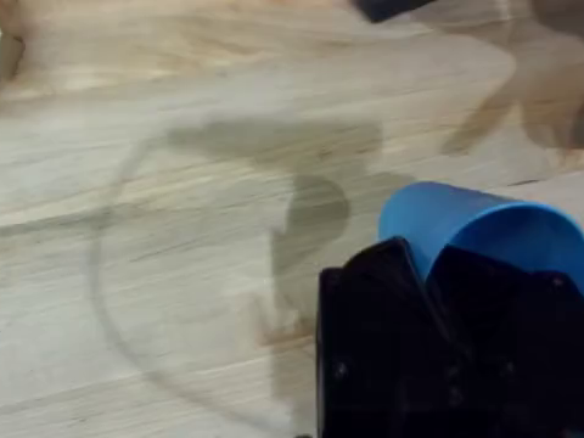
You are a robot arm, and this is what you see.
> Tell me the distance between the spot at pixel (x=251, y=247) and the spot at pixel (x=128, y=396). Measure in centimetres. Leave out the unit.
15.6
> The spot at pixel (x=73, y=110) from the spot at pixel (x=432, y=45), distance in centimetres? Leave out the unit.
29.2
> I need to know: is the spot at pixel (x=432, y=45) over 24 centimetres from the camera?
yes
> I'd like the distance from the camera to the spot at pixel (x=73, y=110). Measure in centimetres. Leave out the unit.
35.0
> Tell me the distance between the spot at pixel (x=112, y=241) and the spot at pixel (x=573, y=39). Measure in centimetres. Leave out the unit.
42.1
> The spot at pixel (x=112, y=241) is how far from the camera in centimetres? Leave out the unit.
35.7
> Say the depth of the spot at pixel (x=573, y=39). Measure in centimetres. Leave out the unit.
37.3
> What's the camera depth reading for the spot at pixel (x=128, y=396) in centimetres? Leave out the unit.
36.4
